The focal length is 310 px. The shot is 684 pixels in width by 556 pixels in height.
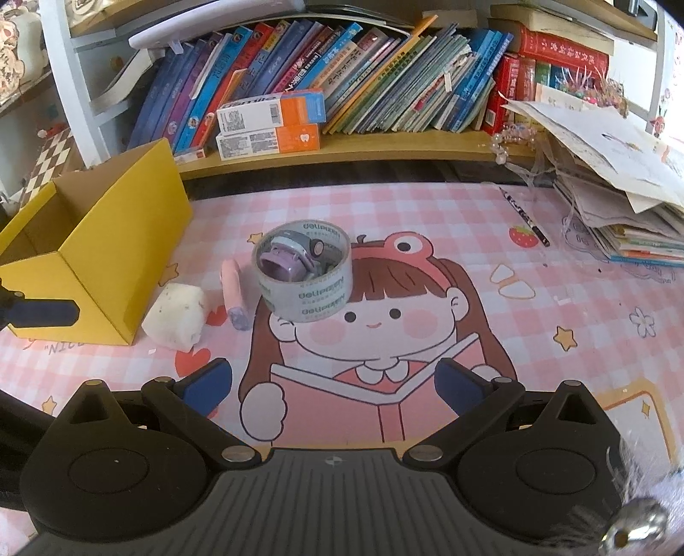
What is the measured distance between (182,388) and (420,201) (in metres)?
0.354

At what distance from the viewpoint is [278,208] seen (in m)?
0.388

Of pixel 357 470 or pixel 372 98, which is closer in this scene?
pixel 357 470

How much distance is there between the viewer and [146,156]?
0.283 m

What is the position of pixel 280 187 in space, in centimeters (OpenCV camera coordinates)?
(-7.4, -14.3, 45.1)

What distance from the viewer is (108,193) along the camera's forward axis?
0.227 metres

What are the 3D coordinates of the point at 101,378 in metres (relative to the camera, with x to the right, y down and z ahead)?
(-0.212, 0.087, 0.231)

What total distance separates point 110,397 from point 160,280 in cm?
28.1

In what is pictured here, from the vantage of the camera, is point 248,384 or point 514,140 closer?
point 248,384

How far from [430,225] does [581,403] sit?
0.295m

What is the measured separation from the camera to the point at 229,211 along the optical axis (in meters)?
0.398

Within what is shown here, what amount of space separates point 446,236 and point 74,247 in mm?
351

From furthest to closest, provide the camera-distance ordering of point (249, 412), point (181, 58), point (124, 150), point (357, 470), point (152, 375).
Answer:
point (124, 150), point (181, 58), point (152, 375), point (249, 412), point (357, 470)

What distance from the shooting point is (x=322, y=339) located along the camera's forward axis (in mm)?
249

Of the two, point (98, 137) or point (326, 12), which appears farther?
point (98, 137)

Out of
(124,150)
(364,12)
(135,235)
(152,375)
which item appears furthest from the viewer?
(124,150)

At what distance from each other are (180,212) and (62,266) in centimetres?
20.0

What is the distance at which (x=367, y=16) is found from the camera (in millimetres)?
334

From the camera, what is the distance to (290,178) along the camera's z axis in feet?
1.530

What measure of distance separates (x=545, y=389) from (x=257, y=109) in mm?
442

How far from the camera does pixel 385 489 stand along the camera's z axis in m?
0.045

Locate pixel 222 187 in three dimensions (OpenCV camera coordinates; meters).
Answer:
(-0.170, -0.151, 0.465)

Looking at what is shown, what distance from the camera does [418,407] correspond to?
20.1cm
